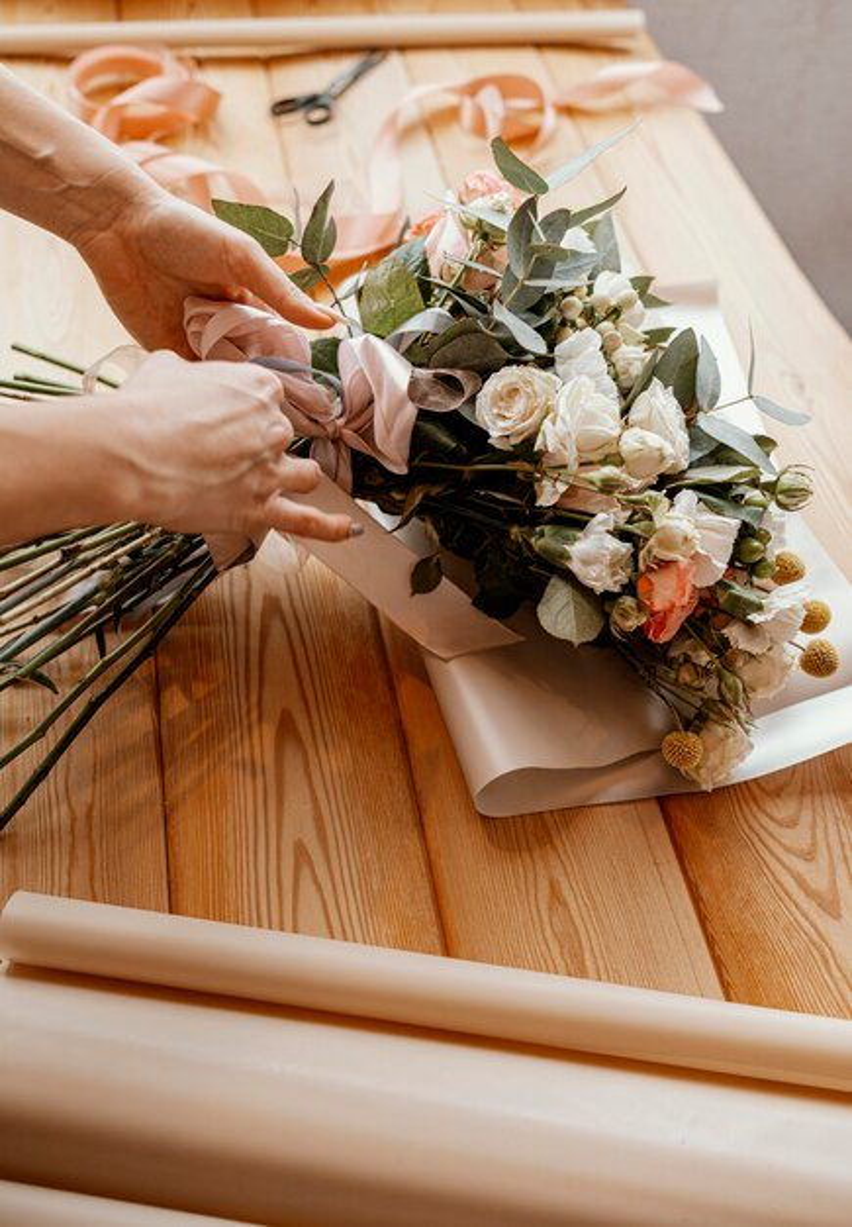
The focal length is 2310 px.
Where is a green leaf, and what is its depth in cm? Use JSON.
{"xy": [320, 230], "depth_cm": 157.1}
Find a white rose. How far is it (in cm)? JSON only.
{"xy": [708, 538], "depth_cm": 145.9}
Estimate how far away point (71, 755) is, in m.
1.567
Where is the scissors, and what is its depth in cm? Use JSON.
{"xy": [330, 95], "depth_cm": 221.2}
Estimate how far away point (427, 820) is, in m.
1.546
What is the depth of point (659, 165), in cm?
215.1
